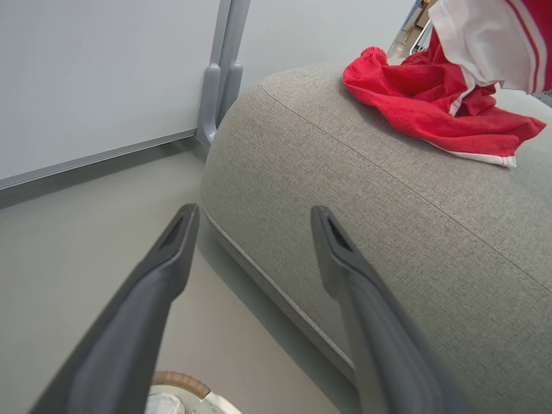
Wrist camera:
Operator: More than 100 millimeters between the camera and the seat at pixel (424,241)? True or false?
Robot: True.
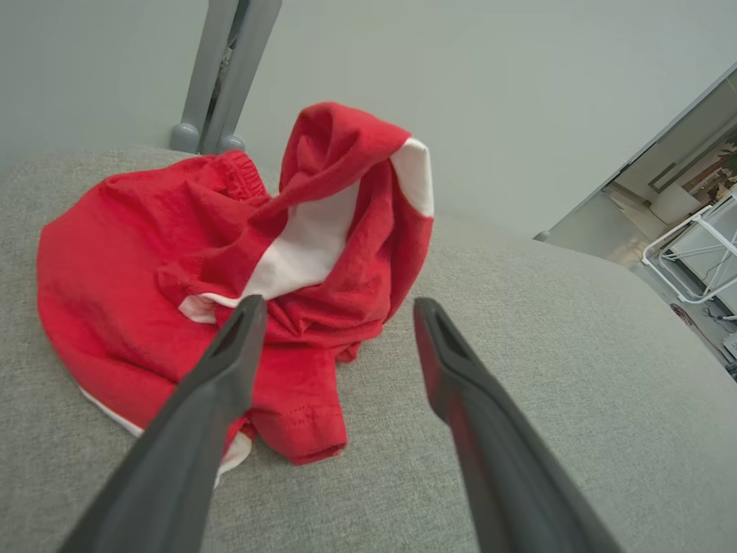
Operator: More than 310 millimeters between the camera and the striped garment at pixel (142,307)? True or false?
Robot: False.
